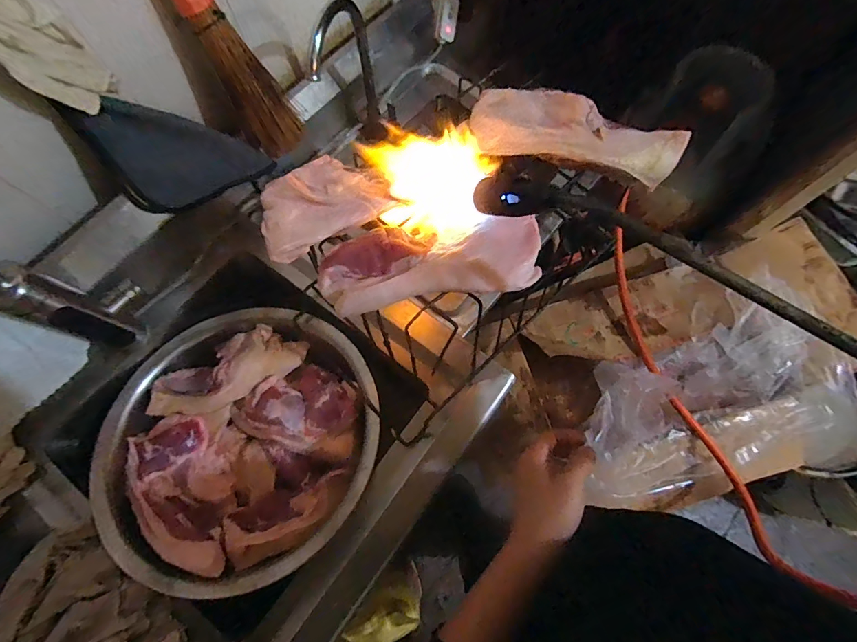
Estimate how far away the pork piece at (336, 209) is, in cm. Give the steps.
Endpoints: (265, 245), (386, 183)
Actual size ≈ 14.0 cm
Apparent size = √((386 − 265)² + (245 − 183)²) = 136 px
Focal length ≈ 410 px
Depth = focal length × actual size ÷ apparent size = 410 × 14.0 ÷ 136 = 42.2 cm
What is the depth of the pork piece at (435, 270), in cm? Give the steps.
Endpoints: (318, 280), (540, 246)
Actual size ≈ 22.6 cm
Apparent size = √((540 − 318)² + (280 − 246)²) = 225 px
Depth = focal length × actual size ÷ apparent size = 410 × 22.6 ÷ 225 = 41.2 cm
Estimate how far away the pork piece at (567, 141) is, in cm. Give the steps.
Endpoints: (470, 112), (683, 155)
Actual size ≈ 24.4 cm
Apparent size = √((683 − 470)² + (155 − 112)²) = 217 px
Depth = focal length × actual size ÷ apparent size = 410 × 24.4 ÷ 217 = 46.1 cm
